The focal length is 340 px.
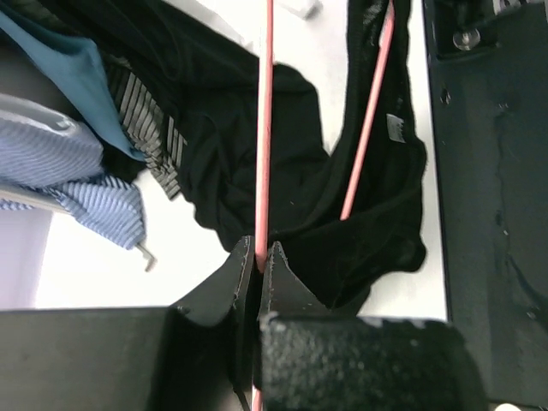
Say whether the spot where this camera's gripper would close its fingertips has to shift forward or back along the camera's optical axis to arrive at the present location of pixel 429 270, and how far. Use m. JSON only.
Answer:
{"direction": "forward", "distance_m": 0.248}

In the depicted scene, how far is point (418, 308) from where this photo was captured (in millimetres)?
393

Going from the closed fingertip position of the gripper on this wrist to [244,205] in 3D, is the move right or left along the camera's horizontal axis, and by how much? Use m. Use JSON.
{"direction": "left", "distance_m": 0.036}

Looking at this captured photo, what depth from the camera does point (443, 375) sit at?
0.096ft

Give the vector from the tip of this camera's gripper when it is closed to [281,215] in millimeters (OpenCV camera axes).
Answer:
(18, -9, 323)

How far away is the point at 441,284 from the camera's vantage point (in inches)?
15.31

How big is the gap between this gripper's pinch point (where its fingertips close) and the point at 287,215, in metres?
0.32

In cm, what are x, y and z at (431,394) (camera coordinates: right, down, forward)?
(1.4, 1.6, 2.8)

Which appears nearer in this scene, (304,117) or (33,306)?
(304,117)

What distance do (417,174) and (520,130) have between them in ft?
0.82

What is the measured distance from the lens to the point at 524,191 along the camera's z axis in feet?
1.24

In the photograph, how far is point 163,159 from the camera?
1.782ft

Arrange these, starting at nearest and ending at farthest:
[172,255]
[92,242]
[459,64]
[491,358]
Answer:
[491,358] → [459,64] → [172,255] → [92,242]

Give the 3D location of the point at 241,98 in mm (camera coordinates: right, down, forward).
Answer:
(-45, -161, 487)

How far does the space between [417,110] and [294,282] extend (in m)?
0.42

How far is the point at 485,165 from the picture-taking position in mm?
398

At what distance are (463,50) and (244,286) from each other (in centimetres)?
48.2

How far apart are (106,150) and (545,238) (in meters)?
0.60

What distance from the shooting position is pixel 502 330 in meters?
0.36

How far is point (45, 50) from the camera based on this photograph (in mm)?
350

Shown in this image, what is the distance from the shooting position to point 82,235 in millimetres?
629

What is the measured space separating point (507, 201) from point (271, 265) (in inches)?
15.12

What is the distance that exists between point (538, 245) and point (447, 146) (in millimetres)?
148

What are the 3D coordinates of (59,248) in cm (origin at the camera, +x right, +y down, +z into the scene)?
(-41.2, 7.6, 64.5)

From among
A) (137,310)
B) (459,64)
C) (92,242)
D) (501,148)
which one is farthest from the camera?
(92,242)

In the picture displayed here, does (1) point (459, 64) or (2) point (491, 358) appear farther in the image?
(1) point (459, 64)

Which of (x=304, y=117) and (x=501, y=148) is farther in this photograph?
(x=304, y=117)
